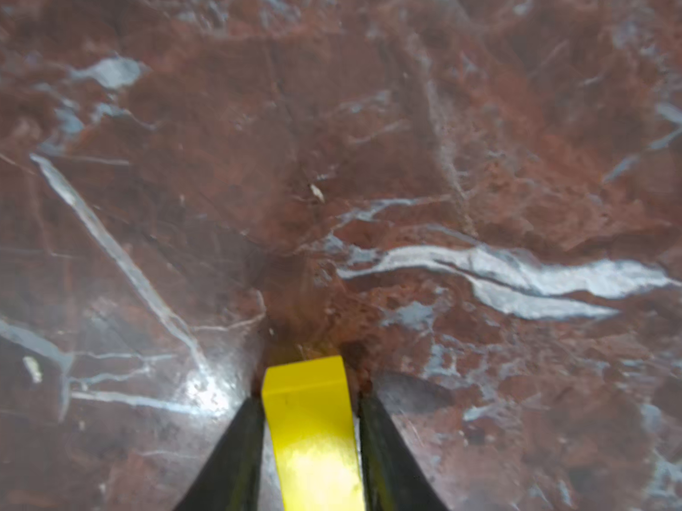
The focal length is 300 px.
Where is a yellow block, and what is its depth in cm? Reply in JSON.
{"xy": [306, 390], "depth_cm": 8.4}
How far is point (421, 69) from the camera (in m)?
0.082
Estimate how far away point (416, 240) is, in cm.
8.9
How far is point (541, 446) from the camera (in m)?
0.100
